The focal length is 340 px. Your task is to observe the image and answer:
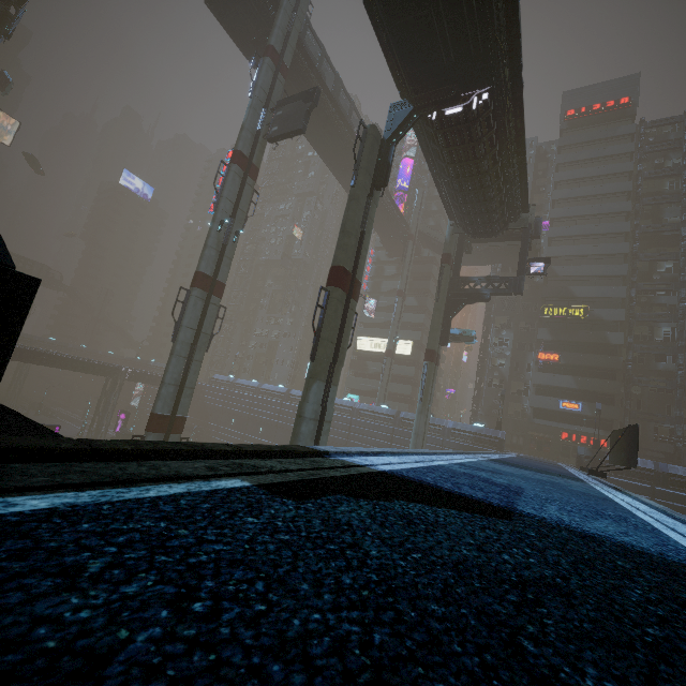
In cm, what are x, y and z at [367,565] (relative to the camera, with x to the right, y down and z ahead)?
(10, 88, 136)

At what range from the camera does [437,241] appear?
168 feet

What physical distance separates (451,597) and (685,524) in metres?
6.69

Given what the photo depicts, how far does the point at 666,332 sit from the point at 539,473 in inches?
1835

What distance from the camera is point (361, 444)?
43406 millimetres

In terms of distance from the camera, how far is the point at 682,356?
38688 millimetres

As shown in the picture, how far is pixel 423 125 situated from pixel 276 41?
1490 centimetres

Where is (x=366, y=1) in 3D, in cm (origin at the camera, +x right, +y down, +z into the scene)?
(100, -1488, 1495)

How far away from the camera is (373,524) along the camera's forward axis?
189 centimetres

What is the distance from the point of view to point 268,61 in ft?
81.7

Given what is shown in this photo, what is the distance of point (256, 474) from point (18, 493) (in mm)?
1346

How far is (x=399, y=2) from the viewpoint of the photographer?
46.2ft

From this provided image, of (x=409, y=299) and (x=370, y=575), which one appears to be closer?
(x=370, y=575)

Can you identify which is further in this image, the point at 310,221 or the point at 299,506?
the point at 310,221

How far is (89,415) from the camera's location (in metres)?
74.9

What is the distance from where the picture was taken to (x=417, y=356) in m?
55.3

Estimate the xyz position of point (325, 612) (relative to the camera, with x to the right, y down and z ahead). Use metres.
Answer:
(-0.05, 0.78, 0.99)

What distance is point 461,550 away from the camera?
178 centimetres

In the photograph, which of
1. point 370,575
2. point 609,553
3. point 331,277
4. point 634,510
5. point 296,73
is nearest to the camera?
point 370,575

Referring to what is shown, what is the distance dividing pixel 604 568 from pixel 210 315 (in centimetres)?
2313

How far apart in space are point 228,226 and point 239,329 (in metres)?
59.1

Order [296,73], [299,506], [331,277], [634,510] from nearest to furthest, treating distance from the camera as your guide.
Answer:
1. [299,506]
2. [634,510]
3. [331,277]
4. [296,73]

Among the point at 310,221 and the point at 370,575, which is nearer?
the point at 370,575
